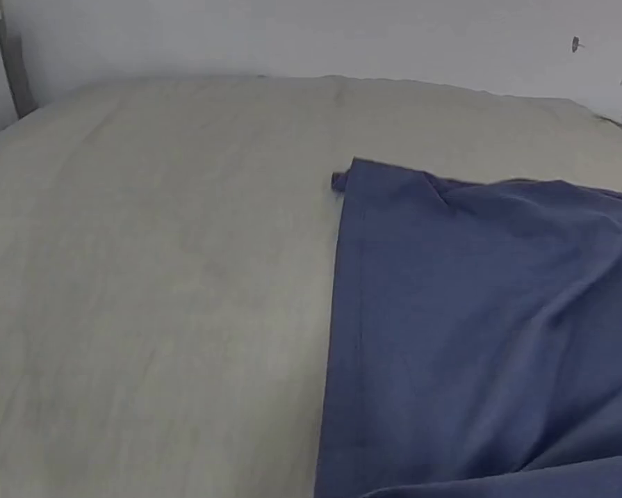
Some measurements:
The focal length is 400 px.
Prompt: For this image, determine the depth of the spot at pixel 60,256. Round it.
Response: ~33cm.

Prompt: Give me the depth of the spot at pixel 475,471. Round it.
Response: ~15cm.

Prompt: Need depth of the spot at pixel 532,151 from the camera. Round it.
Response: ~52cm.

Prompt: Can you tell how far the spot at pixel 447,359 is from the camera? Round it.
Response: ~21cm.

